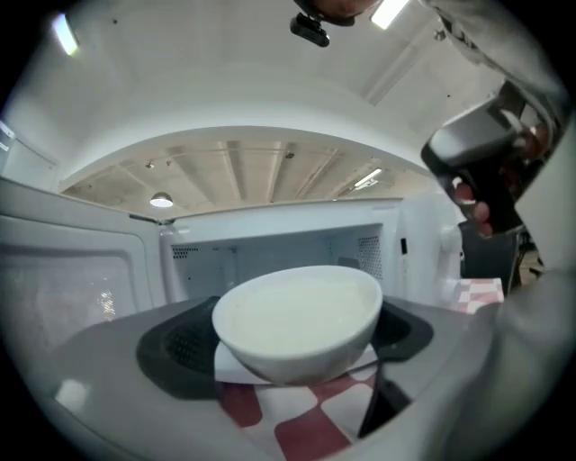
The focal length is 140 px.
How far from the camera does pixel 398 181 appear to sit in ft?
12.70

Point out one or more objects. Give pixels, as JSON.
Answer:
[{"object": "bowl", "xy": [297, 316]}]

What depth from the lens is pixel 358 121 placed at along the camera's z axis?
1.50m

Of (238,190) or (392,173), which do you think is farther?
(238,190)

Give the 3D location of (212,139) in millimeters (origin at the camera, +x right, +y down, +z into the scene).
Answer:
(-779, -926, 1131)

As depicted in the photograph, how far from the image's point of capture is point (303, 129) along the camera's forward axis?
48.46 inches

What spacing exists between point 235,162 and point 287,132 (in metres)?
3.06

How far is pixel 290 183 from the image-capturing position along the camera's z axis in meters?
5.05

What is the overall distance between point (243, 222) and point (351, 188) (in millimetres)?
5168

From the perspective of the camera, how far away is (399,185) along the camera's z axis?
152.72 inches

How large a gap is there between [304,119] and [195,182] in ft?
13.68

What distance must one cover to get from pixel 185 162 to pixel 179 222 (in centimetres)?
435.4

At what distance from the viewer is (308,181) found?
15.734 ft

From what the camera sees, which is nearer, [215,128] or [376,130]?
[215,128]

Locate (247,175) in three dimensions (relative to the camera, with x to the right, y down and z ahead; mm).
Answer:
(-1460, -1895, 4419)

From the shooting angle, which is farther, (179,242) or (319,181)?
(319,181)

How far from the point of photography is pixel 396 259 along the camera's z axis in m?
0.14

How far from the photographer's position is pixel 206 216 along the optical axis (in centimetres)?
14.8
